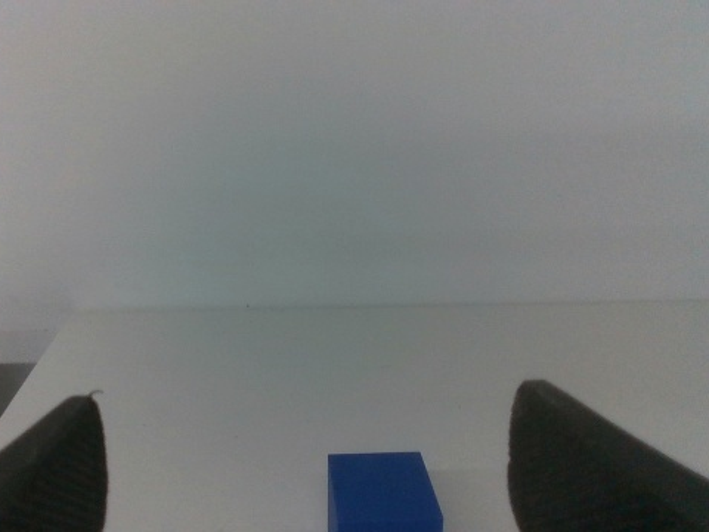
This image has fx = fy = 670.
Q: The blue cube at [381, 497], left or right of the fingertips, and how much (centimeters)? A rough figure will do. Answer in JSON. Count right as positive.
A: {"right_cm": 4}
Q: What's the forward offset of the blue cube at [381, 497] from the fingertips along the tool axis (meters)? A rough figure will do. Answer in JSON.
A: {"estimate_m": 0.17}
